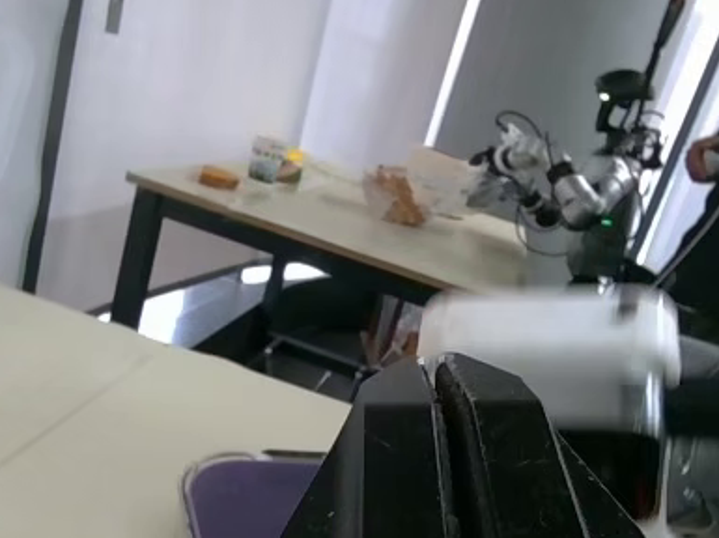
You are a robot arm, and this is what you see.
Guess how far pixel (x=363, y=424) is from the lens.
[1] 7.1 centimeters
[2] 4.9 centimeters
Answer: 1
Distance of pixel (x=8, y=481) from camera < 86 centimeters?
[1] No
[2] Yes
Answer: 2
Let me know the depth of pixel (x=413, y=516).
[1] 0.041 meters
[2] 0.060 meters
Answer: 2
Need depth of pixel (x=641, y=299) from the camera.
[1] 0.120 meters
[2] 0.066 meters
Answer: 1
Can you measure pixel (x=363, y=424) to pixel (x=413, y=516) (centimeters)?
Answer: 1.2 centimeters.
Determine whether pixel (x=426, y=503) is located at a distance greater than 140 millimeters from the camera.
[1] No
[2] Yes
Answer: 1
